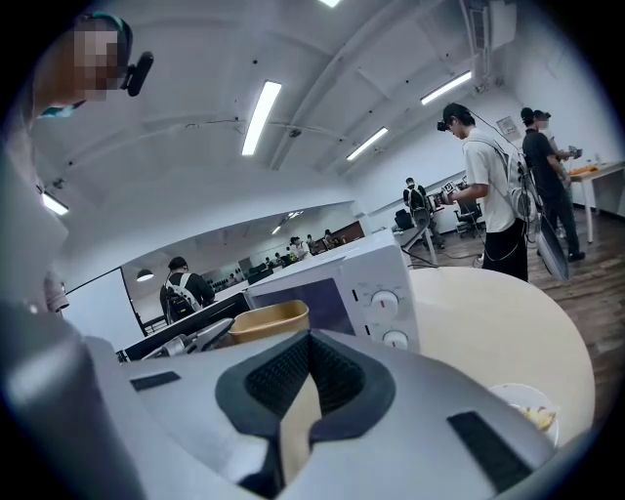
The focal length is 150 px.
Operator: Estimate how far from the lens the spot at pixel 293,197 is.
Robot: 3.58 metres.
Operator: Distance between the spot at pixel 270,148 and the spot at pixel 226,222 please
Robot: 1.91 metres.
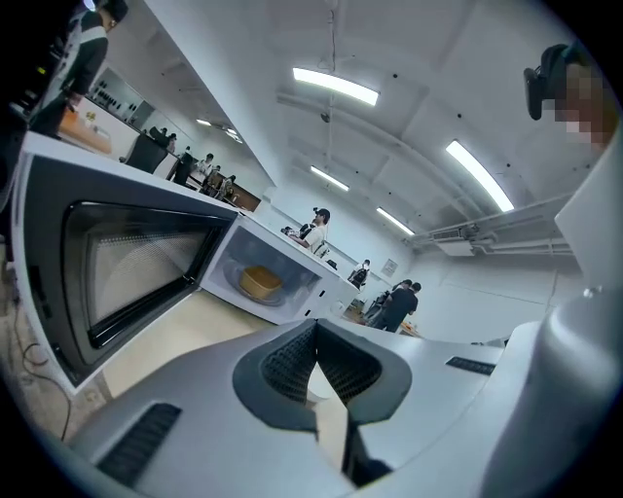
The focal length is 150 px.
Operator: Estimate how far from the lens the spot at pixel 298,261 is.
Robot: 0.40 metres.
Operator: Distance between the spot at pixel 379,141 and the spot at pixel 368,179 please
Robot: 1.45 metres.
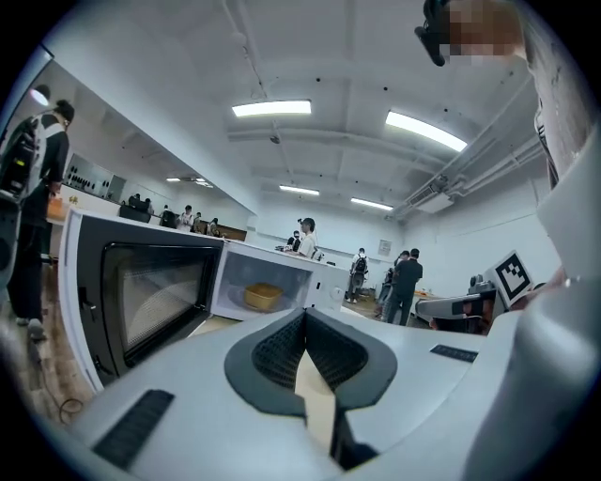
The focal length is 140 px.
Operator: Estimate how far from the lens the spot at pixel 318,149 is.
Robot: 3.01 metres.
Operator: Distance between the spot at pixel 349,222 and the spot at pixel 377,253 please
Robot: 1.50 metres.
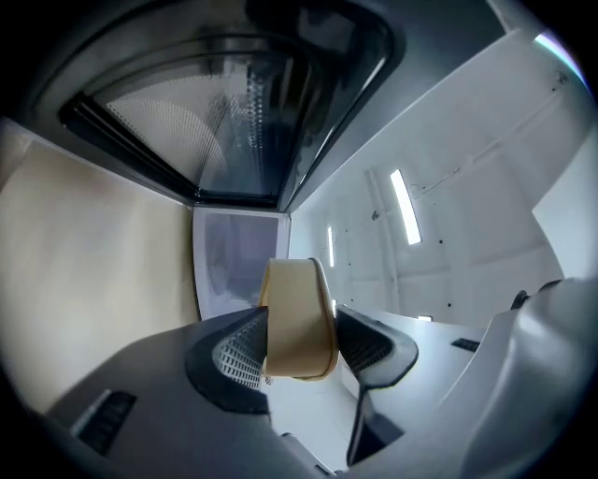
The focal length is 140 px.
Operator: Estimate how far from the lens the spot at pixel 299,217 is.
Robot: 5.26 metres.
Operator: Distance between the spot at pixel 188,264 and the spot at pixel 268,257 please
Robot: 0.20 metres.
